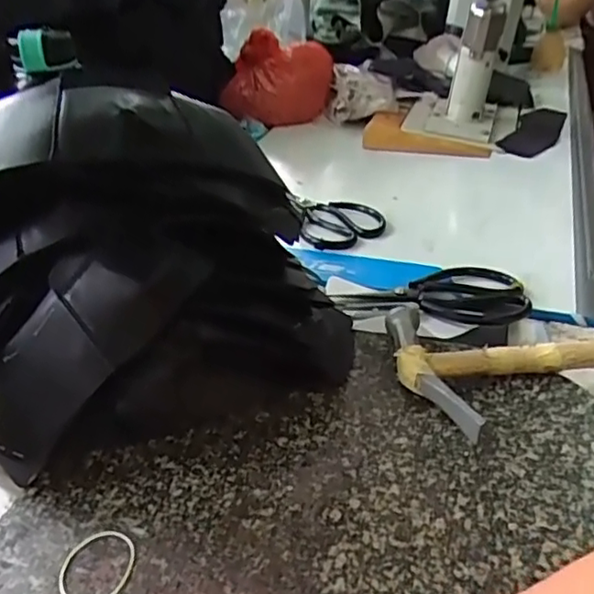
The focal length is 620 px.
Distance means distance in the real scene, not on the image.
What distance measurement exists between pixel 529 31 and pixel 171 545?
1.366 metres

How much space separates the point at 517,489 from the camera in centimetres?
40.7

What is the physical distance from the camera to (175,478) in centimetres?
42.5

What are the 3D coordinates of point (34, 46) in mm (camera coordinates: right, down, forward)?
(-263, -251, 625)

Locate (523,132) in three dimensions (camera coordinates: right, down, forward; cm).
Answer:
(33.5, -24.3, 93.1)

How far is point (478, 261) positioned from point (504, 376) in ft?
2.207

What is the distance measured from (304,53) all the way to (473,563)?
89.3 cm

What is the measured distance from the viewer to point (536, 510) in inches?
15.49

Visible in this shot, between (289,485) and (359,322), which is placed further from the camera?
(359,322)

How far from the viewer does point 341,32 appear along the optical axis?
1160mm

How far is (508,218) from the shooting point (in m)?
1.015

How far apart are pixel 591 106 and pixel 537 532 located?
1.375 meters

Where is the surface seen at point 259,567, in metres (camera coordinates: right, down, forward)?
(-0.022, 0.161, 0.366)

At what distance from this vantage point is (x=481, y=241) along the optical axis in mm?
1084

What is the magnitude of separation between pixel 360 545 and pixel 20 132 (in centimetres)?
32.5

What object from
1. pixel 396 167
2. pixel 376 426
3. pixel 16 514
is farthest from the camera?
pixel 396 167

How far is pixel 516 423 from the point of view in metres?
0.454

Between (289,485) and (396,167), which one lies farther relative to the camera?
(396,167)

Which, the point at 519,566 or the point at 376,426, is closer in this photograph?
the point at 519,566

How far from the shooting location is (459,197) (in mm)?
961

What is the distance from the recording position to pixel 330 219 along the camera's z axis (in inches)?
29.06

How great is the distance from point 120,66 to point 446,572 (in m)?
0.798

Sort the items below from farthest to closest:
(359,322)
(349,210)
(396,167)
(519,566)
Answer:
(396,167)
(349,210)
(359,322)
(519,566)
